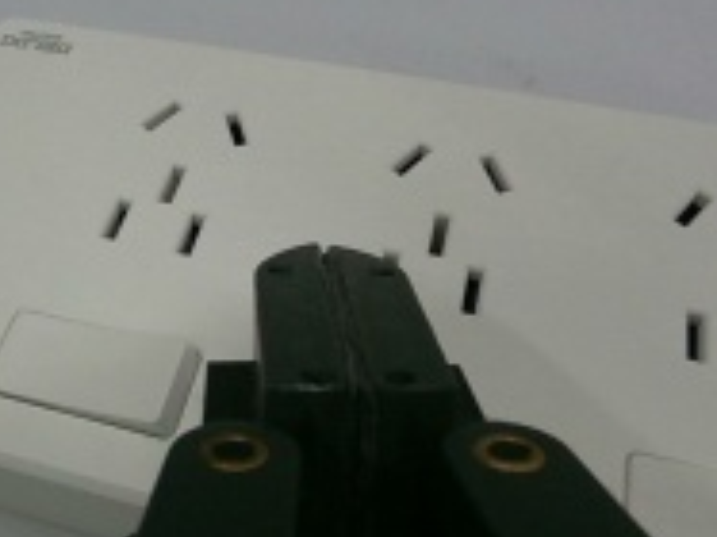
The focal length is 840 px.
(1) Depth to the spot at 24,473, please. (in cm) Leave out the unit.
Solution: 10.9
(2) How far back from the lens is the spot at 24,136? (in cm) Leave out the unit.
Solution: 14.0
(3) Locate a white power strip and estimate the distance from the camera (cm).
Solution: 511,247, 13.1 centimeters
